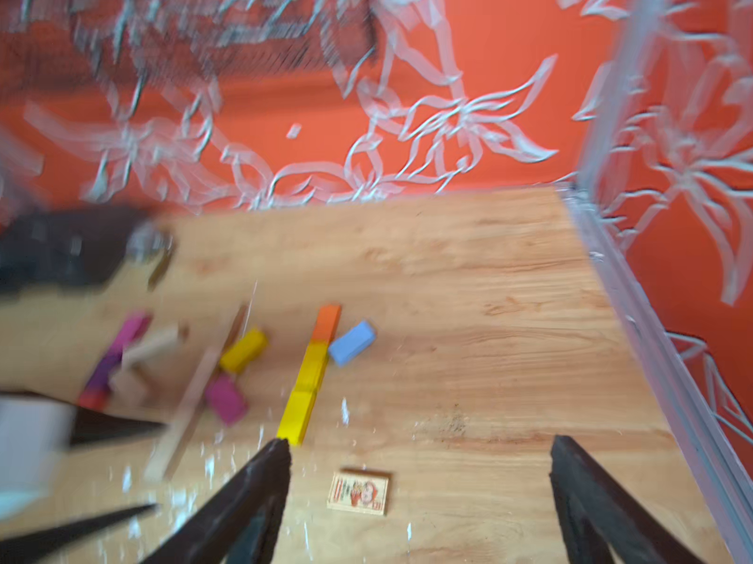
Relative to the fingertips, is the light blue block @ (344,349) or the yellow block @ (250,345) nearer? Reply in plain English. Between the light blue block @ (344,349) and the yellow block @ (250,345), the closer to the fingers is the light blue block.
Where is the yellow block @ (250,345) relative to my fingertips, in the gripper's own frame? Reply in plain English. The TCP reaches the yellow block @ (250,345) after a tool-frame translation of 9.6 inches to the left, 7.6 inches down and 11.4 inches forward.
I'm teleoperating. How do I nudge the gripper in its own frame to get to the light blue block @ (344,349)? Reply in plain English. The hand-frame displacement from the fingertips to the light blue block @ (344,349) is 4.3 inches to the left, 7.5 inches down and 11.1 inches forward.
